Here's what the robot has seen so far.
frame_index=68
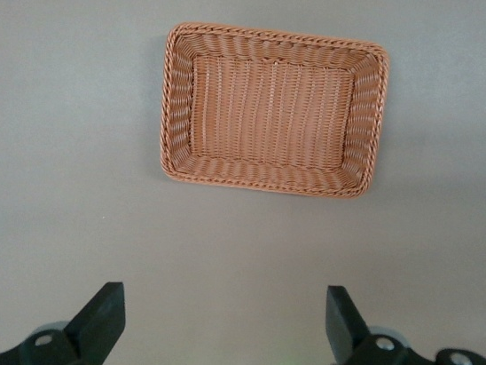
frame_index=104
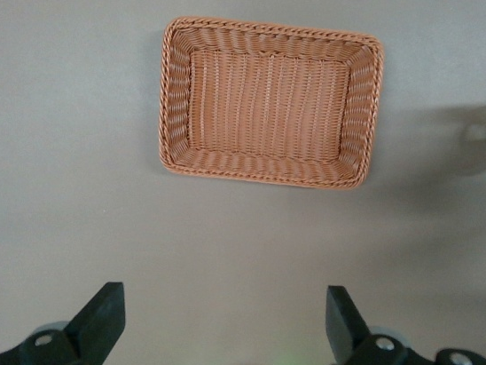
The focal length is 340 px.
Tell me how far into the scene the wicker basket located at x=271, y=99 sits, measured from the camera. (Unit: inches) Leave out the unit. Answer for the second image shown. 23.6
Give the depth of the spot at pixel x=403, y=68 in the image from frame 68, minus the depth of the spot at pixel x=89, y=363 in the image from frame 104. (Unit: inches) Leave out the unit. 18.0
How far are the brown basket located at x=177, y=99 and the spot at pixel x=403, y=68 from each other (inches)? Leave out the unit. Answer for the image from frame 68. 15.3
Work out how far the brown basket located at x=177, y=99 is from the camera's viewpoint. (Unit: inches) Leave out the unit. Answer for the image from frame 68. 22.1
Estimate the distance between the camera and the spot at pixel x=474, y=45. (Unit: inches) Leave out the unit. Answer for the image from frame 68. 22.4
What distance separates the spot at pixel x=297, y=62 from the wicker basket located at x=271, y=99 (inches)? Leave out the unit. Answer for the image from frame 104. 3.0
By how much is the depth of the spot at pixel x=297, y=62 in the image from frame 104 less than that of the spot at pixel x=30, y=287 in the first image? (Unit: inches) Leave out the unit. 3.6
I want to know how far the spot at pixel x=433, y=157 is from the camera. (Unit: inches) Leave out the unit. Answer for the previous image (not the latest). 24.0
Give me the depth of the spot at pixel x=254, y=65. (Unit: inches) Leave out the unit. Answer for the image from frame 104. 23.2
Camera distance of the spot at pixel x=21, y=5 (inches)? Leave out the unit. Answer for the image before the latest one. 22.4
